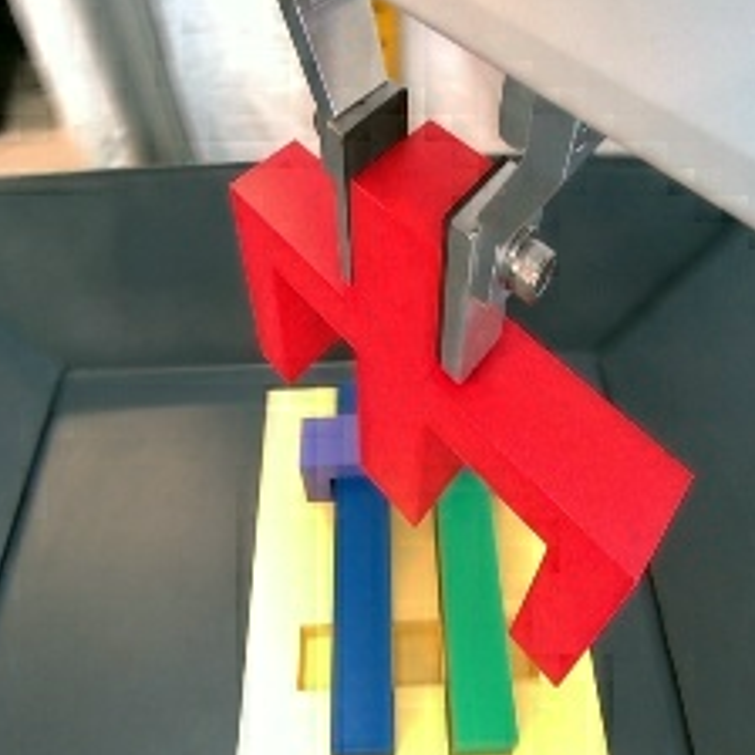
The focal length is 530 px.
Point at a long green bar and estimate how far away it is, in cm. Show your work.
Pixel: (483, 722)
Edge pixels: (442, 616), (499, 612)
Apparent size = √((499 - 442)² + (616 - 612)²) = 57 px
True size ≈ 3.6 cm
Distance from the camera = focal length × true size / apparent size = 530 × 3.6 / 57 = 33.5 cm
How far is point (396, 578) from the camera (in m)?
0.372
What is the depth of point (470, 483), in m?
0.372
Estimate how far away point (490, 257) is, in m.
0.112
